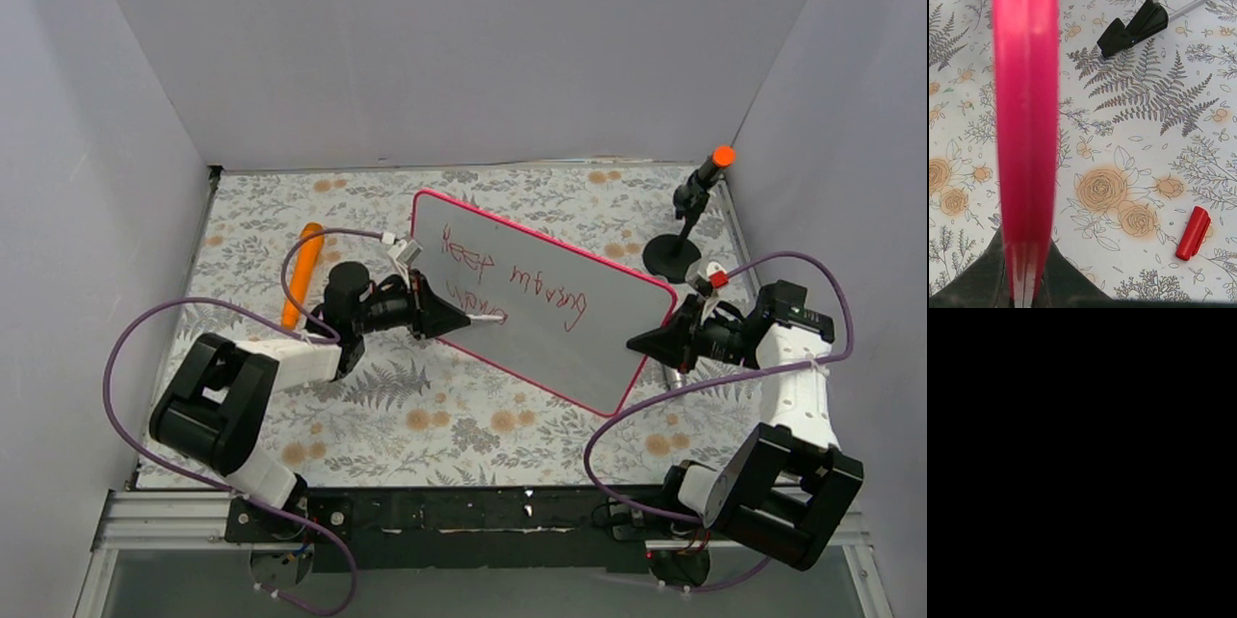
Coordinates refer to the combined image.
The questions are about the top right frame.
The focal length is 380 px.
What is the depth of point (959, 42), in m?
0.46
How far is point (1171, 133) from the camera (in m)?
0.33
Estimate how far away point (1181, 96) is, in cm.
34.5
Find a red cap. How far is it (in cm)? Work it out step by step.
Location: (1193, 232)
Edge pixels: (1183, 260), (1205, 209)
Apparent size = √((1205 - 1183)² + (260 - 209)²) = 56 px
True size ≈ 4.4 cm
Distance = focal length × true size / apparent size = 380 × 4.4 / 56 = 29.9 cm
